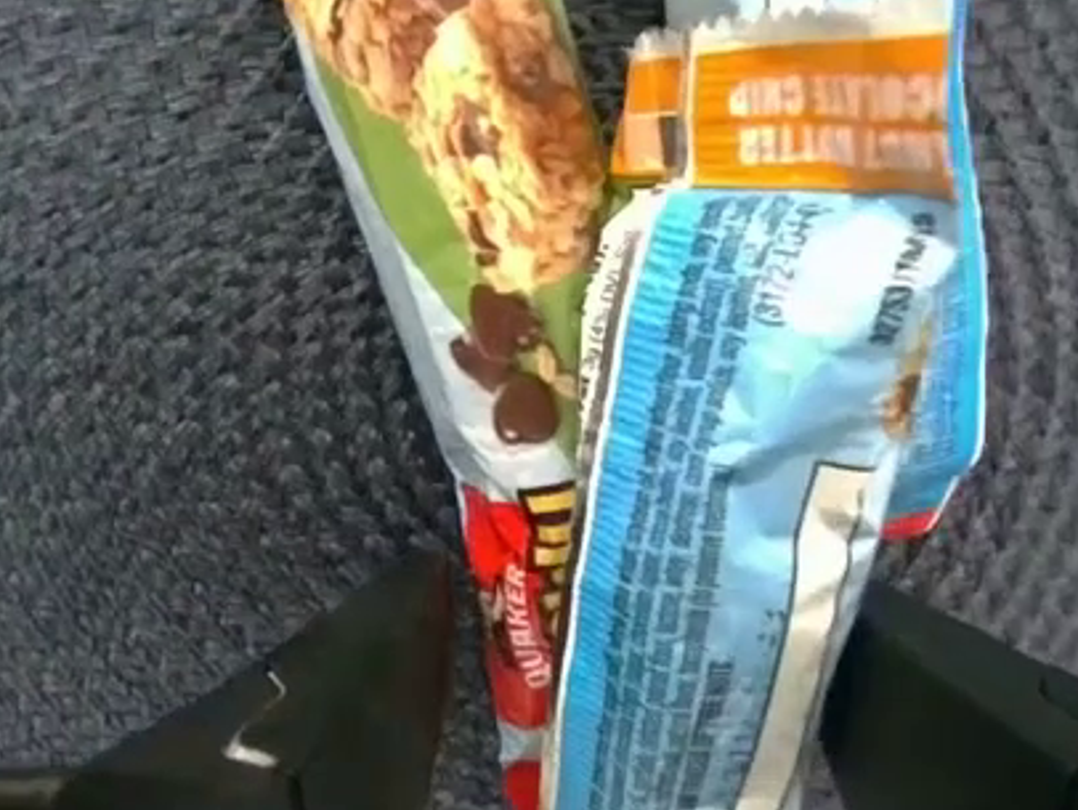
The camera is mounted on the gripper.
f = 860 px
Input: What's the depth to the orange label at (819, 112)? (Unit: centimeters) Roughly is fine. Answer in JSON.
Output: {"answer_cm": 7}
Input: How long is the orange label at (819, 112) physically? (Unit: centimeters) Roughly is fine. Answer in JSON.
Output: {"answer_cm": 2}
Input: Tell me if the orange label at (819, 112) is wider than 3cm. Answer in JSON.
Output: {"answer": false}
